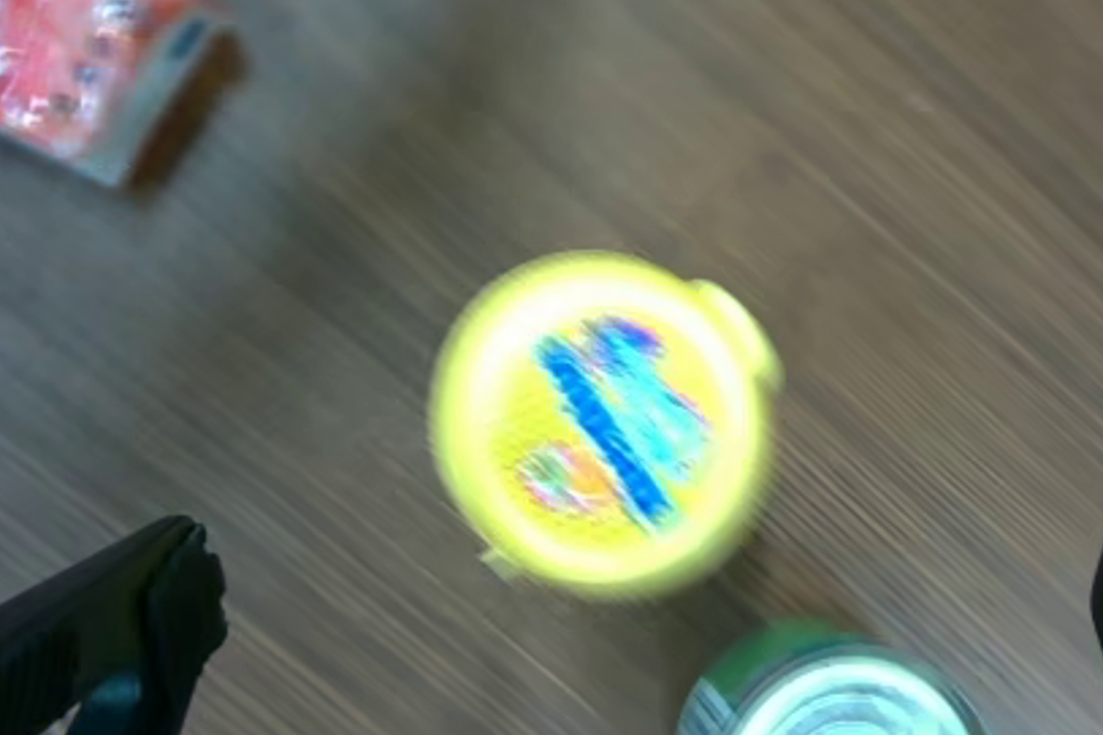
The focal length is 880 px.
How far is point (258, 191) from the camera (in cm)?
22.7
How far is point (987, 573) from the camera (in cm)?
25.5
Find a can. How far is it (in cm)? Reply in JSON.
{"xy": [611, 372], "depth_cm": 14.3}
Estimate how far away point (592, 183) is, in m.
0.25
